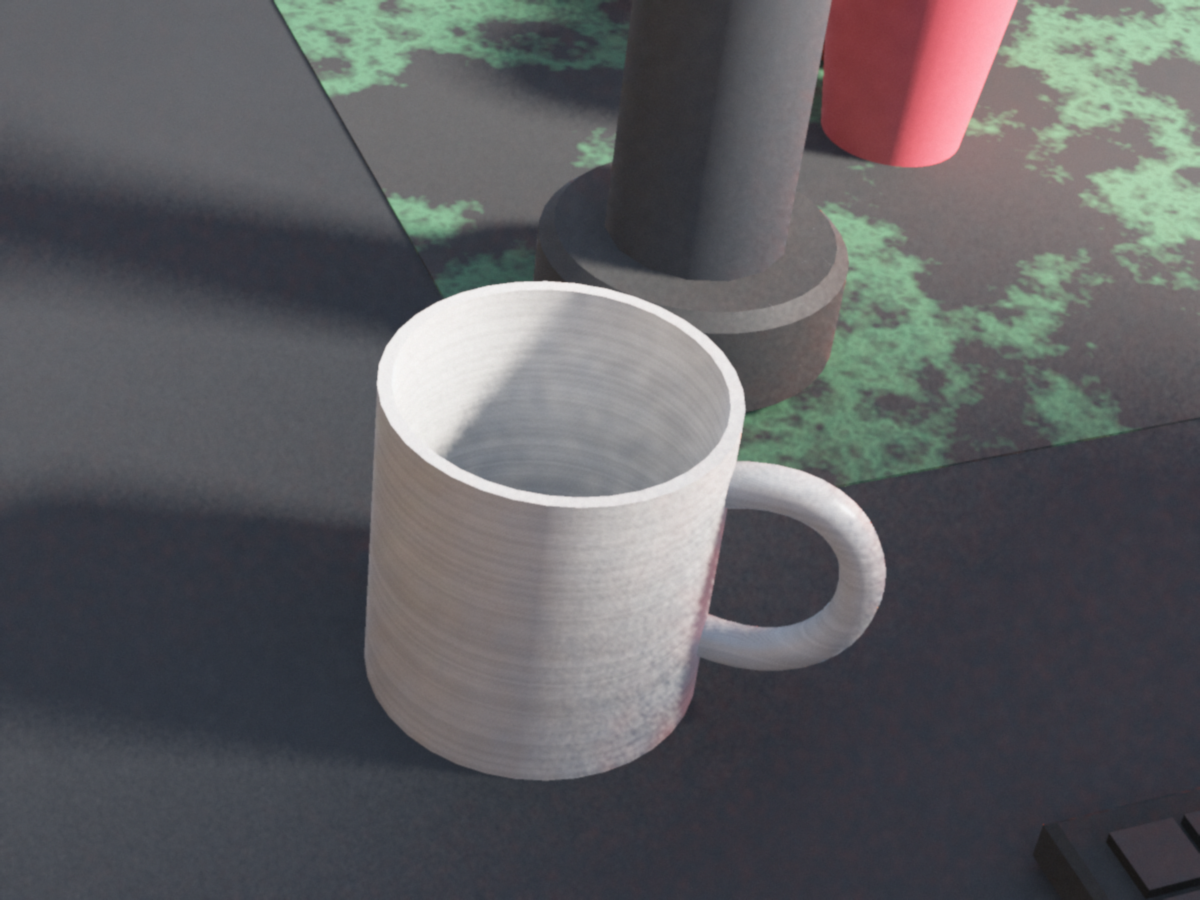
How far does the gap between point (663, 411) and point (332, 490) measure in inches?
3.89

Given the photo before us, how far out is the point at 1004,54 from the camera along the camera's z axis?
76.3cm

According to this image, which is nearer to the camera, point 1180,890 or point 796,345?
point 1180,890

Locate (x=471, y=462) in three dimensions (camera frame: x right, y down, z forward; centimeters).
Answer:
(-3.0, 0.3, 50.8)

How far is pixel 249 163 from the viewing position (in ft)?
2.159

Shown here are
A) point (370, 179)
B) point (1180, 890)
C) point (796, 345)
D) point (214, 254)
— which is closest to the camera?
point (1180, 890)

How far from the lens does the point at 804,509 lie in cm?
45.2

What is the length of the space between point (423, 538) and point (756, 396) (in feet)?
0.517

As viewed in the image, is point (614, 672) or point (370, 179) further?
point (370, 179)

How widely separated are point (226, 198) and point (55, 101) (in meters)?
0.076

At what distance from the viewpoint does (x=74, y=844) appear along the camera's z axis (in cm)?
44.7

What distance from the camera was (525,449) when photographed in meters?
0.511

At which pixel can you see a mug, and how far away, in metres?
(571, 584), 0.438 metres

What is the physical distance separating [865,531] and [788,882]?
0.077m

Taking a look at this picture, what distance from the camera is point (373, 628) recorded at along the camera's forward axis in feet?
1.577

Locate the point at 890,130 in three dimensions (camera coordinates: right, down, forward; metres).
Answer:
(0.093, -0.102, 0.685)

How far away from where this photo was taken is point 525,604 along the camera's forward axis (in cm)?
44.1

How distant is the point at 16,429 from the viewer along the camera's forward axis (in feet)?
1.801
